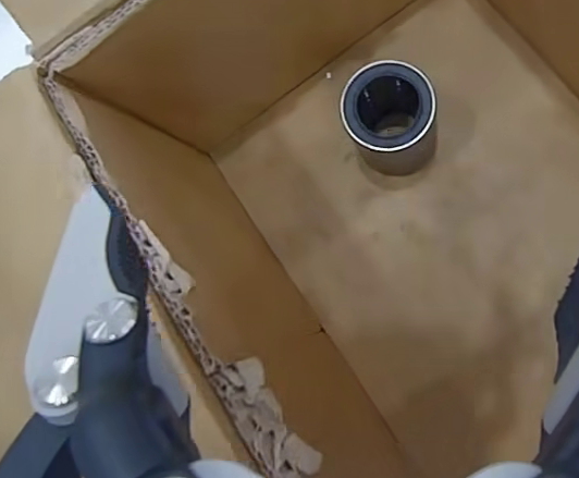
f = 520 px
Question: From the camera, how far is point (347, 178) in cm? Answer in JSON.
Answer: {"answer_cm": 33.5}

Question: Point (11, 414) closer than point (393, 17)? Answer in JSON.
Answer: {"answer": true}

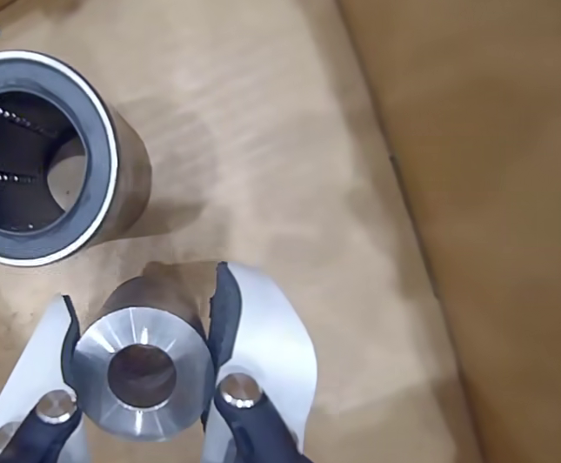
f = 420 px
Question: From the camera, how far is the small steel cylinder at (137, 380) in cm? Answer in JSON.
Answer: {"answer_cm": 10.2}

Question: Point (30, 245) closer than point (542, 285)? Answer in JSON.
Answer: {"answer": true}

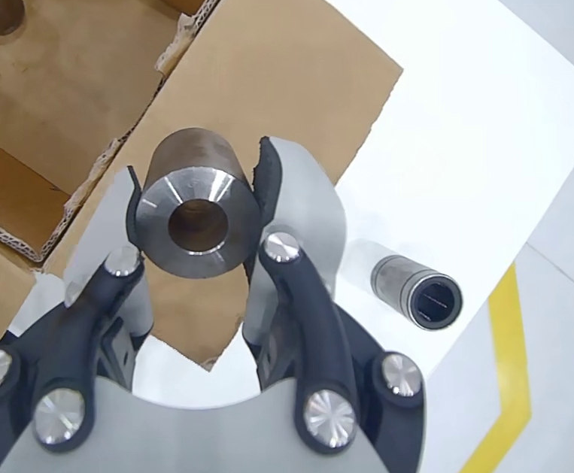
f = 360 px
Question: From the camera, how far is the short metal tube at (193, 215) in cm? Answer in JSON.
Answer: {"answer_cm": 10.3}

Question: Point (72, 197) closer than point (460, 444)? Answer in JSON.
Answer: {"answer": true}

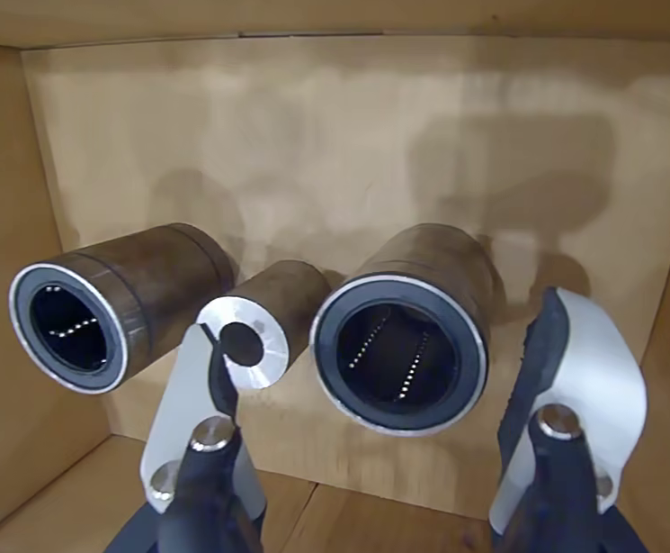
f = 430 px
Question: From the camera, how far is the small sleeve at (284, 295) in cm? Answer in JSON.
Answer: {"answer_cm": 16.6}

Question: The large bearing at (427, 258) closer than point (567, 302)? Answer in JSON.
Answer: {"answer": false}

